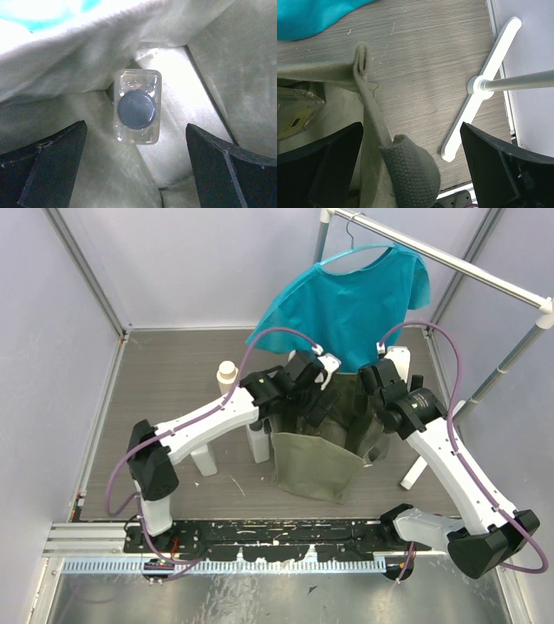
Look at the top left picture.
Does the canvas bag seen at (247, 64) or pixel (147, 166) sit farther from the camera? Return JSON.

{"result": "pixel (147, 166)"}

Does pixel (179, 92) or pixel (37, 168) sit farther from the camera? Return JSON.

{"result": "pixel (179, 92)"}

Does pixel (161, 65) or pixel (240, 10) sit farther from the camera? Return JSON.

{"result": "pixel (161, 65)"}

